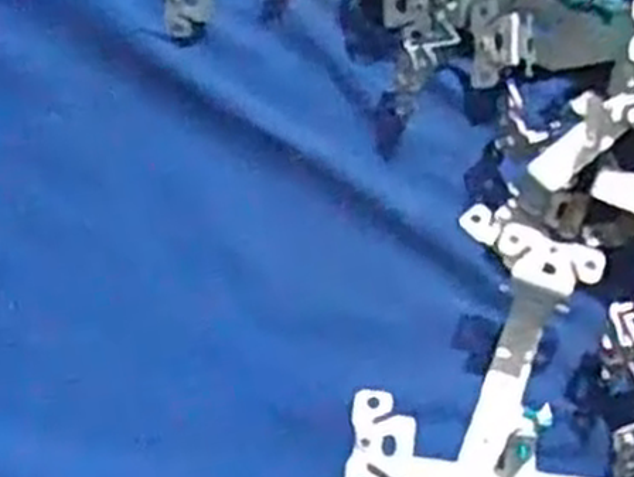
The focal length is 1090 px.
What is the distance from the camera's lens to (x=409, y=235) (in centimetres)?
39.1

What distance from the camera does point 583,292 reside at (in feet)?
1.234

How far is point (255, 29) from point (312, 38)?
24 mm

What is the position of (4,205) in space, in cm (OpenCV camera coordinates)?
(-11.7, -1.2, 40.8)

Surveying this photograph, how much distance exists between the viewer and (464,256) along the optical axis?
383 millimetres

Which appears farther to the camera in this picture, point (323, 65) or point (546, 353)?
point (323, 65)

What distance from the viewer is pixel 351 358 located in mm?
372

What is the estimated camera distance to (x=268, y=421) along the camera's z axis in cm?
36.2

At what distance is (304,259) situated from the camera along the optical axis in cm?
39.2

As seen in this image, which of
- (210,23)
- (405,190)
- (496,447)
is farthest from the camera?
(210,23)

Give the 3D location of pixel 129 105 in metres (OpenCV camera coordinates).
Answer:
(-0.073, -0.052, 0.424)

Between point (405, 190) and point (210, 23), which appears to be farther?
point (210, 23)

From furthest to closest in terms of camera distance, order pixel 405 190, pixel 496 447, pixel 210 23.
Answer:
pixel 210 23
pixel 405 190
pixel 496 447

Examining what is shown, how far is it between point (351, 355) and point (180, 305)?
6.5cm

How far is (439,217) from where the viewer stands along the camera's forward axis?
392 millimetres

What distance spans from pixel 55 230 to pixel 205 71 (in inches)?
3.37

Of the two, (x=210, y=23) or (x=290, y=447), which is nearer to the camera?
(x=290, y=447)

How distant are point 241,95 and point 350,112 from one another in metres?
0.043

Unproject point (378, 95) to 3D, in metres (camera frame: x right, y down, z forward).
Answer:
(0.023, -0.054, 0.415)

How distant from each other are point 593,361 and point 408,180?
0.093 m

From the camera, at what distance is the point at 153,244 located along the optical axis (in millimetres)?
399

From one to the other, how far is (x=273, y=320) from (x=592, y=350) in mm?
109

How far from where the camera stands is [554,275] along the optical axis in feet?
1.144
